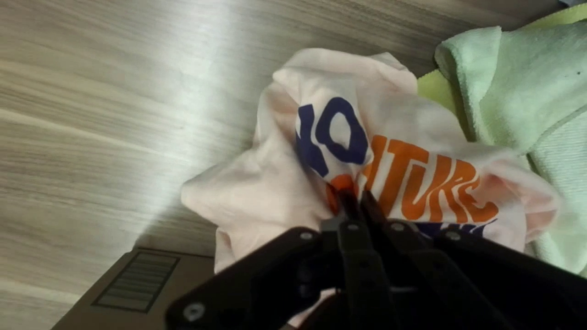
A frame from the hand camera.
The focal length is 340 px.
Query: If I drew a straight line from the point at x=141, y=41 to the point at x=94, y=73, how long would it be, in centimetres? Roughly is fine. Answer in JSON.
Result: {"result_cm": 5}
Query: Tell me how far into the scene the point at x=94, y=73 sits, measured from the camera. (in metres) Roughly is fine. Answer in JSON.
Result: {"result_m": 0.27}
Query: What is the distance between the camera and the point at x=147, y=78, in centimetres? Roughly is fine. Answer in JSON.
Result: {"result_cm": 27}
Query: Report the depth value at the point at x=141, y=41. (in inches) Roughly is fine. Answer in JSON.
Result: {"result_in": 11}
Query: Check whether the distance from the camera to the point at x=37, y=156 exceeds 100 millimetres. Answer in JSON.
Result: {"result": true}
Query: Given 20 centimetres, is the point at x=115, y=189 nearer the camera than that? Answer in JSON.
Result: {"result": false}
